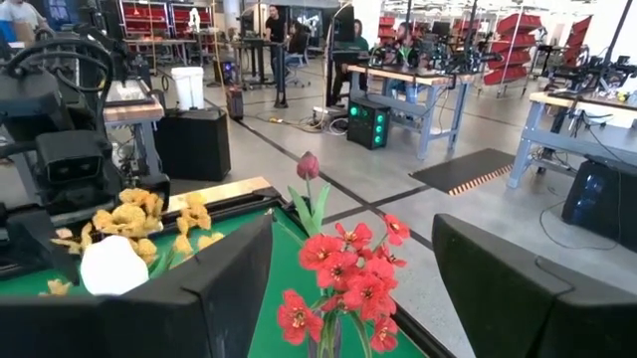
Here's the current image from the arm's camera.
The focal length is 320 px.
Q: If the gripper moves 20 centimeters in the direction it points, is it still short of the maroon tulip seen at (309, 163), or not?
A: Yep.
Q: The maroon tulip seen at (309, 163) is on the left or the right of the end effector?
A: left
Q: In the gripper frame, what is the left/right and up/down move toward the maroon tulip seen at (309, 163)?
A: Left 2.2 centimeters, down 10.1 centimeters.
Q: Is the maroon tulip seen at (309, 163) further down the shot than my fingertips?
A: Nope.
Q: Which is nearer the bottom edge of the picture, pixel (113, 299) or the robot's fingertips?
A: Pixel (113, 299).
